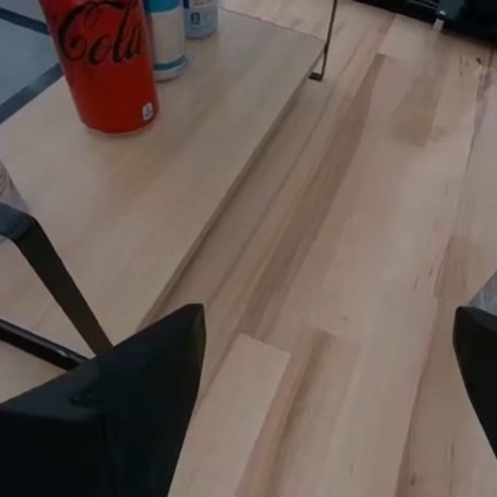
In the camera image, if the gripper moves a little to the left, is it moving away from or toward the red can at pixel 98,32?
toward
If a photographer sorted just the red can at pixel 98,32 and the blue can at pixel 203,25 into near and far layers, would the blue can at pixel 203,25 go in the foreground or the background?
the background
If the camera were centred on the red can at pixel 98,32 and should pan to centre the blue can at pixel 203,25, which pan direction would be an error, right or left?
left
If a background remover erased everything farther away than the nearer of the blue can at pixel 203,25 and the red can at pixel 98,32, would the blue can at pixel 203,25 be erased?
yes
